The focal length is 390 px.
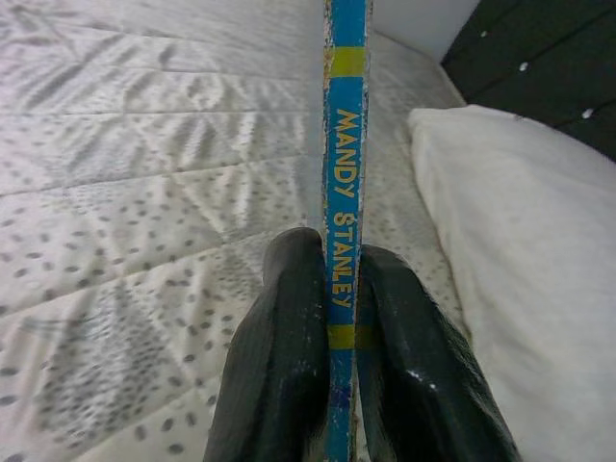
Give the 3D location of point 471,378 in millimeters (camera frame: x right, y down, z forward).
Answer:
(24, 23, 60)

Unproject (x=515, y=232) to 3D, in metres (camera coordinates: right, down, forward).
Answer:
(0.223, 0.002, 0.430)

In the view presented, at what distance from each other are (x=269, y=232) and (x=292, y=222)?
36mm

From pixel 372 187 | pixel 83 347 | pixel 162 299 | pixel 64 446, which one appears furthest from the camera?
pixel 372 187

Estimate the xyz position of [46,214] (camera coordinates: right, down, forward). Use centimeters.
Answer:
(-20.6, -1.3, 30.2)

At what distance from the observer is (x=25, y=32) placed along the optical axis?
1.496 ft

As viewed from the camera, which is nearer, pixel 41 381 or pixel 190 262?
pixel 41 381

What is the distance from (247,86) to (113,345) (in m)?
0.465

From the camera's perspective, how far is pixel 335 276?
80mm

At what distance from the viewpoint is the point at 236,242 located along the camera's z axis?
36.8 centimetres

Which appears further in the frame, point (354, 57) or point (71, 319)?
point (71, 319)

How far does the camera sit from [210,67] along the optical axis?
59.8 centimetres

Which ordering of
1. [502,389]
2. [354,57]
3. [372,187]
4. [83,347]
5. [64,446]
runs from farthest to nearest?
[372,187]
[502,389]
[83,347]
[64,446]
[354,57]

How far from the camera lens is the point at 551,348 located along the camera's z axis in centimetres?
33.4

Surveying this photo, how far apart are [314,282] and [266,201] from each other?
1.189ft

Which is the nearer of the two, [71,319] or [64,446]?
[64,446]

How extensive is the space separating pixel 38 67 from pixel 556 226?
58.1cm

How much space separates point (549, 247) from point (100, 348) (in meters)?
0.410

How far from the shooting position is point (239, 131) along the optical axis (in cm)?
50.6

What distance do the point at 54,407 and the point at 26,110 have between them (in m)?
0.289

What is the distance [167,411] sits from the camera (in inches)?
9.61

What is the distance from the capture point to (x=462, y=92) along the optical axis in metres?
1.153

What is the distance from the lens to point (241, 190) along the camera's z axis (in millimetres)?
426
